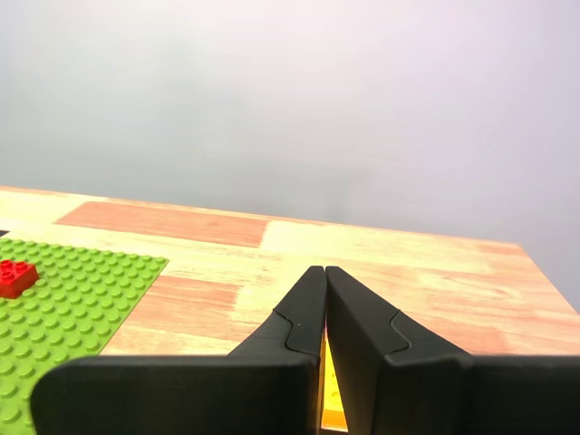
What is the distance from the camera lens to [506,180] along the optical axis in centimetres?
96.5

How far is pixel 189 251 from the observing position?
17.43 inches

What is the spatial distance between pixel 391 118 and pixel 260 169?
1.284 ft

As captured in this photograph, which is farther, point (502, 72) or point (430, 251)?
point (502, 72)

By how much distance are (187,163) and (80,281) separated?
2.399ft

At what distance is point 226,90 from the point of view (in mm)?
953

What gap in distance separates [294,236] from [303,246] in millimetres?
26

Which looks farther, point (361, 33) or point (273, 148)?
point (273, 148)

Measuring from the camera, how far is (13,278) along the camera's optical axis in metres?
0.34

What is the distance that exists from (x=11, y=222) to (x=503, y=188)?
1078mm

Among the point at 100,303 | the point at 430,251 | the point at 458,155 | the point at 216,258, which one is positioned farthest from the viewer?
the point at 458,155

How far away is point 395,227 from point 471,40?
520mm

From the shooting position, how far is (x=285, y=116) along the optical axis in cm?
96.7

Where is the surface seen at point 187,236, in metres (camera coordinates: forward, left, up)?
(0.473, 0.144, -0.025)

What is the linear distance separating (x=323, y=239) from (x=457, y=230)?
71.3cm

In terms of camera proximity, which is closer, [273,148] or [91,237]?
[91,237]

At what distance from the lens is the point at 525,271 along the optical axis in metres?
0.45

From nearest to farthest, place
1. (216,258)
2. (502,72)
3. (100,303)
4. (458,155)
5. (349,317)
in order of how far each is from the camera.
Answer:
(349,317), (100,303), (216,258), (502,72), (458,155)

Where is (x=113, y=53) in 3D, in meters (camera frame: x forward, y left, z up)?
(0.940, 0.484, 0.436)

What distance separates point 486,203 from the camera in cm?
100.1

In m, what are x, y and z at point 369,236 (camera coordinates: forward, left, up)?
(0.504, -0.103, -0.026)

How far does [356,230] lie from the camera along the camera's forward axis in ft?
1.69

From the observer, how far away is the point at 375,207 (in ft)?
3.47
